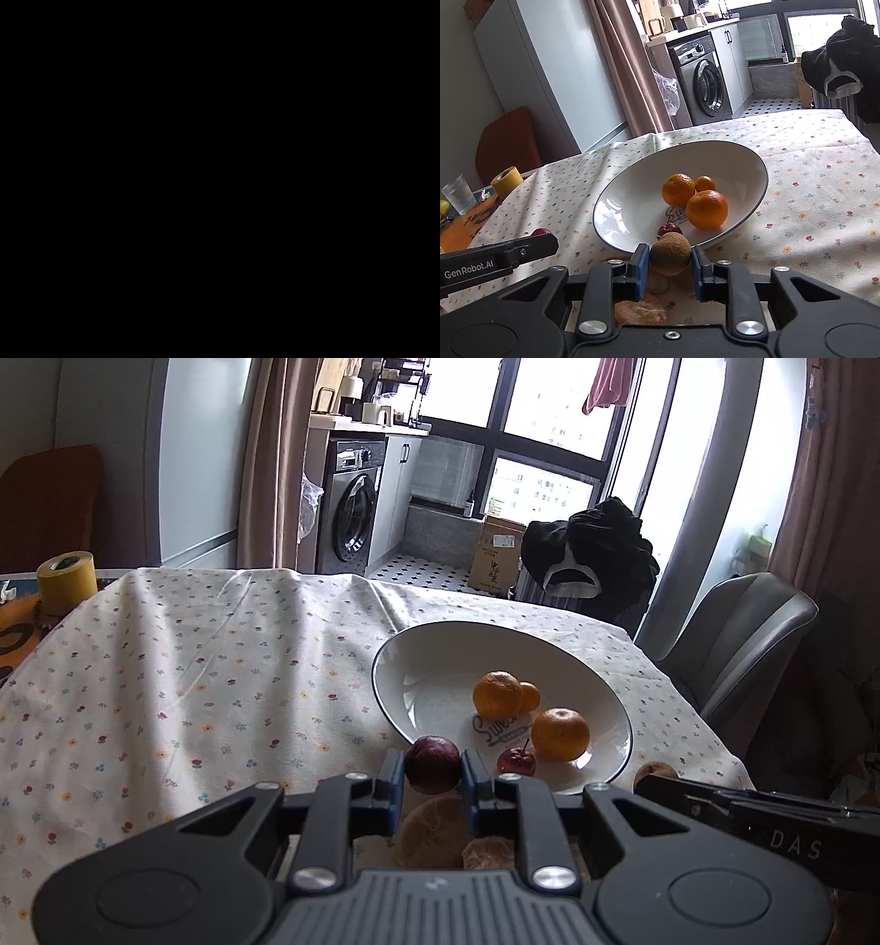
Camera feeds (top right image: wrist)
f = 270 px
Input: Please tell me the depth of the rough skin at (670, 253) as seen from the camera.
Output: approx. 12.9cm
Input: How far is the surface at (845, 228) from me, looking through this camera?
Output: approx. 20.6cm
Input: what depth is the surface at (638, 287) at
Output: approx. 9.2cm
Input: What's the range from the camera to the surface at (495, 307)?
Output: approx. 5.8cm
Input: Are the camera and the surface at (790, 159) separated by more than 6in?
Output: yes
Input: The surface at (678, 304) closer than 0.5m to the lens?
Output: yes
